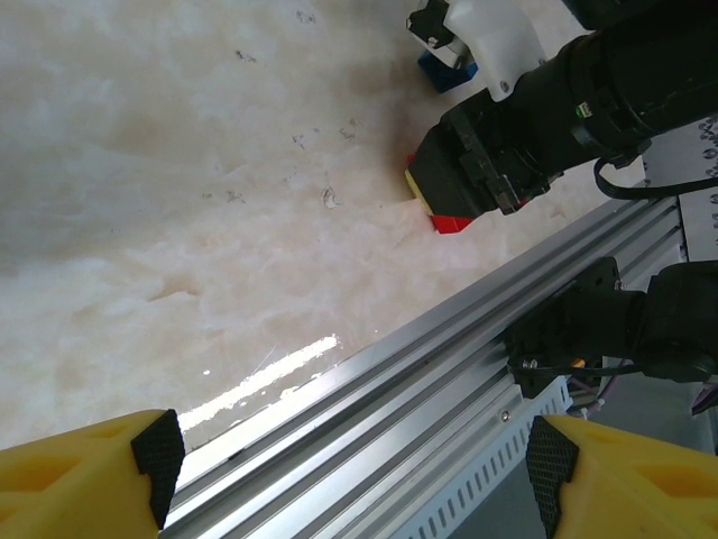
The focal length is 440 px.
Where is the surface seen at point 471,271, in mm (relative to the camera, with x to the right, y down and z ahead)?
(98, -2, 362)

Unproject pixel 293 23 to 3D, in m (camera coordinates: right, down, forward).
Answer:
(-0.036, -0.155, 0.271)

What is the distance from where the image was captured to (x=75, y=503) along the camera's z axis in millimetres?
60

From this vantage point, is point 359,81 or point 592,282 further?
point 592,282

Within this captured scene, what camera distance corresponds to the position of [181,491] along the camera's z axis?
23.5 cm

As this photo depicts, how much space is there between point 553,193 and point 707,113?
25.4 cm

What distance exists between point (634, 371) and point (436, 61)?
0.966 feet

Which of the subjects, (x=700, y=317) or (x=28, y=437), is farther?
(x=700, y=317)

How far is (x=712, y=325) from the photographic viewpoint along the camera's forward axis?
30.5 centimetres

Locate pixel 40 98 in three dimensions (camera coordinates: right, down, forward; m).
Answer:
(-0.141, -0.079, 0.198)

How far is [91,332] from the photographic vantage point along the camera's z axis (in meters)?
0.208

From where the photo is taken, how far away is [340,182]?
0.290m

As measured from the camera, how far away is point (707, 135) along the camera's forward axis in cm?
55.2

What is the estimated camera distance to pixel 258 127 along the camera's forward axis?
0.258 meters

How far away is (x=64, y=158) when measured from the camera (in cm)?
20.3

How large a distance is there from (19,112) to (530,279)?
0.392m

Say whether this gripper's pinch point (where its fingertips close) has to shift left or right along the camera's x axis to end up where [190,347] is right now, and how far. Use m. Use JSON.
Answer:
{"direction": "left", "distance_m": 0.087}

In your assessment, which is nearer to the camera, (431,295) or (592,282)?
(431,295)

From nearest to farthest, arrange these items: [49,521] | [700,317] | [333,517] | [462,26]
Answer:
[49,521] < [462,26] < [333,517] < [700,317]

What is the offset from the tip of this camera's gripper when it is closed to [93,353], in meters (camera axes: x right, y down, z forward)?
(-0.124, 0.004, 0.115)

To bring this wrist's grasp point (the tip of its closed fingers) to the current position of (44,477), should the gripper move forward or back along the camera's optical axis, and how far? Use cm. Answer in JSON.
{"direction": "back", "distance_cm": 2.3}

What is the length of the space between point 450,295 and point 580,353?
0.511 feet

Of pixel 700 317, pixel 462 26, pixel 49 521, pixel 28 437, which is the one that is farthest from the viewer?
pixel 700 317

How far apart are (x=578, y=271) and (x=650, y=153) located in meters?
0.285

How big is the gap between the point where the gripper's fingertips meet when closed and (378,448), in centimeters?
23.2

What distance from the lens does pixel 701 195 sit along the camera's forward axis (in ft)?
1.898

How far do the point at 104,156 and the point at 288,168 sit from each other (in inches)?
3.91
